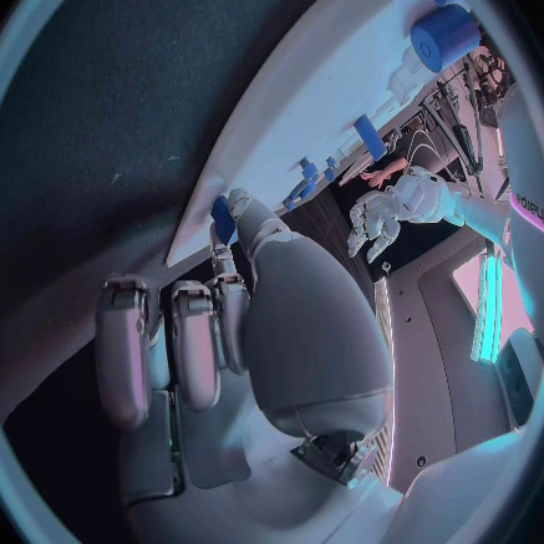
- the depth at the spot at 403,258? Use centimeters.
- 241.0 cm
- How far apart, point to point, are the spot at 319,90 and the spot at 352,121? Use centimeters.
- 9.6 cm
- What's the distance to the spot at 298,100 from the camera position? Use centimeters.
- 5.8 cm
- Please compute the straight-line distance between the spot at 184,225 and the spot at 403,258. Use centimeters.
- 329.3 cm
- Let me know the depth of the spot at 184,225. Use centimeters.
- 12.1 cm
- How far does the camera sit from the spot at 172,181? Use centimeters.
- 7.9 cm
